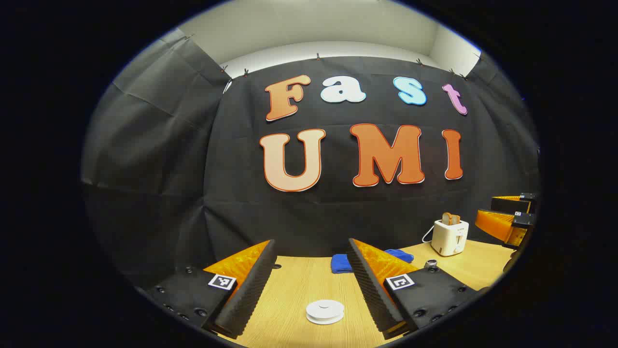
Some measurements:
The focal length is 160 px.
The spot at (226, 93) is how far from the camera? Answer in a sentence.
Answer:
Seen from the camera, the spot at (226, 93) lies at a depth of 81.4 centimeters.
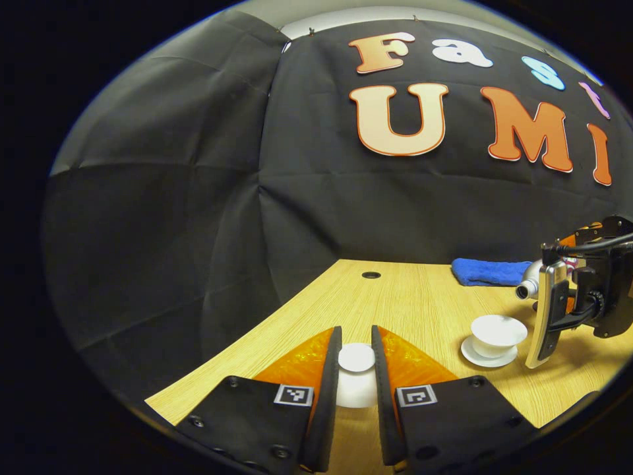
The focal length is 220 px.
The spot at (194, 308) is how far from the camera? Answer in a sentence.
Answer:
Seen from the camera, the spot at (194, 308) lies at a depth of 45.9 centimeters.
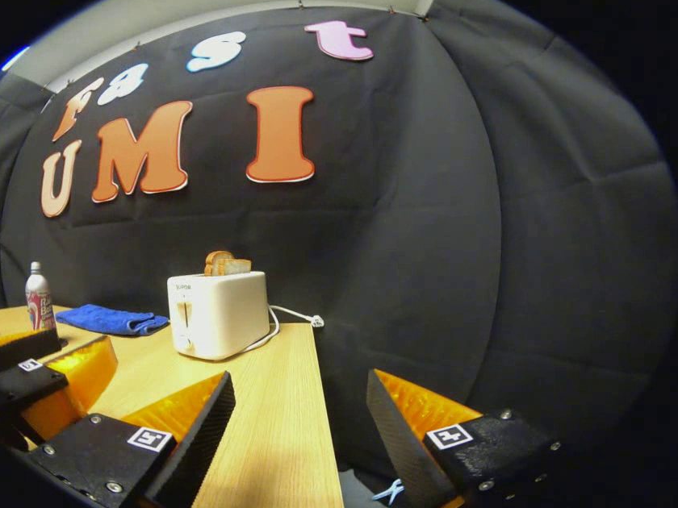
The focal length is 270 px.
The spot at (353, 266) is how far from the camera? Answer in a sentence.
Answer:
Seen from the camera, the spot at (353, 266) lies at a depth of 61.5 centimeters.
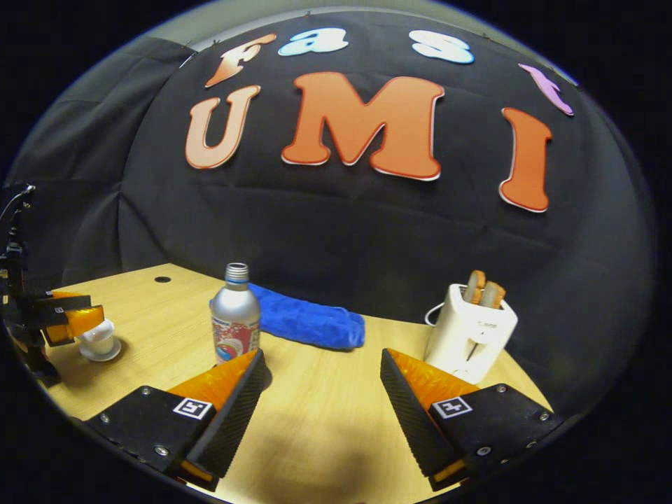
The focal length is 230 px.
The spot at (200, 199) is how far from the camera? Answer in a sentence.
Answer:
Seen from the camera, the spot at (200, 199) lies at a depth of 56.8 centimeters.
